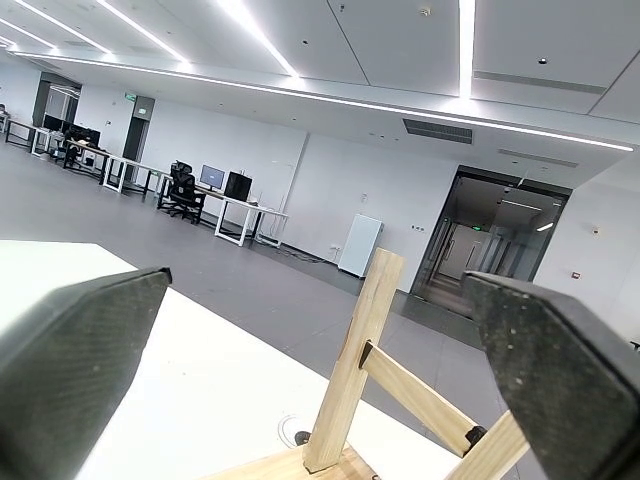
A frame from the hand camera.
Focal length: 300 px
Q1. Of the surface at (41, 432) and the surface at (515, 432), which one is farther from the camera?
A1. the surface at (515, 432)

Q2. What's the camera's distance to the surface at (527, 296)?
A2. 0.067 metres

Q3. Give me the range from the camera to the surface at (630, 442).
A3. 0.044 metres

